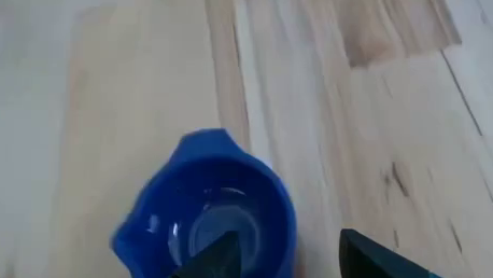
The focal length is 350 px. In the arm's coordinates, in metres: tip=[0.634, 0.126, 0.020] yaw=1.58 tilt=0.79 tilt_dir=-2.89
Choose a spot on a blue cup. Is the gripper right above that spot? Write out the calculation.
Blue cup: pixel (213, 194)
Where the gripper would land: (294, 245)
Error right in the image ≈ -0.030 m
Error up in the image ≈ 0.021 m
Image right, in the arm's axes = (cos(yaw), sin(yaw)) = (cos(1.58), sin(1.58)) = (-0.009, 1.000)
Image up, in the arm's axes = (-sin(yaw), cos(yaw)) = (-1.000, -0.009)
Move = error right × image right + error up × image up = -0.030 × (-0.009, 1.000) + 0.021 × (-1.000, -0.009) = (-0.021, -0.030) m
Goal = tip + move = (0.634, 0.126) + (-0.021, -0.030) = (0.613, 0.096) m
Length of the move = √((-0.021)² + (-0.030)²) = 0.037 m
Lined up (within 0.02 m)? 0.037 ≥ 0.02, so no
